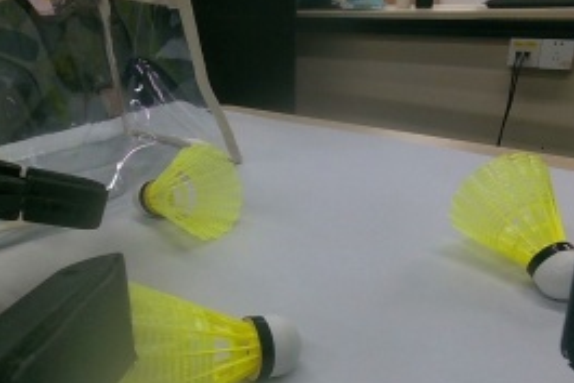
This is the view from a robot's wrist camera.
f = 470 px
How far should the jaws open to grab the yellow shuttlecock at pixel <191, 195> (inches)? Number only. 2.2
